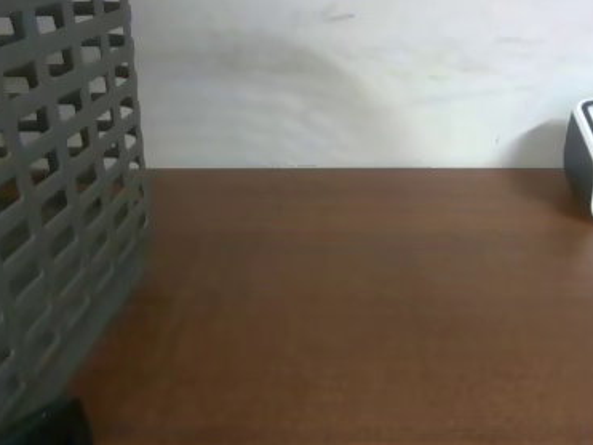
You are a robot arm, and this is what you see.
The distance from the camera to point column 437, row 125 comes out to 60 cm.
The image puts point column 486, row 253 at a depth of 45 cm.
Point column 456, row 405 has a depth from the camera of 30 cm.
